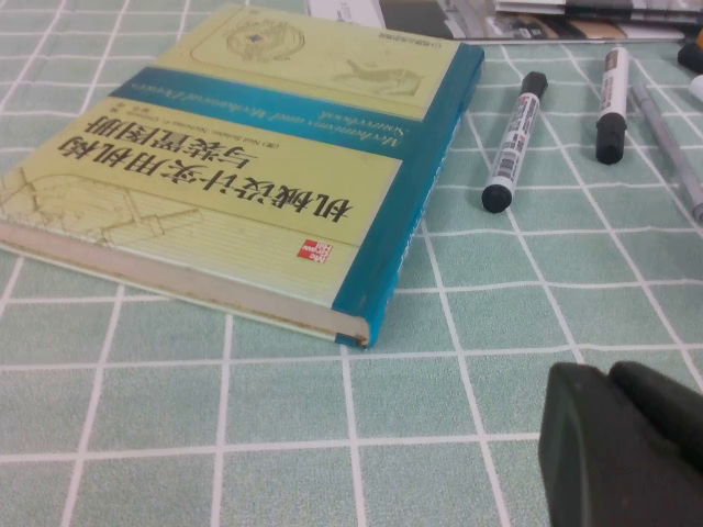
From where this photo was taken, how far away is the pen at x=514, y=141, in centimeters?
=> 38.5 cm
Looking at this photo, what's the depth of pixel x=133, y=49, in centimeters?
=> 47.2 cm
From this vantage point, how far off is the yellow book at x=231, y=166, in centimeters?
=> 33.3 cm
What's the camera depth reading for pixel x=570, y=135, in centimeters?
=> 41.2 cm
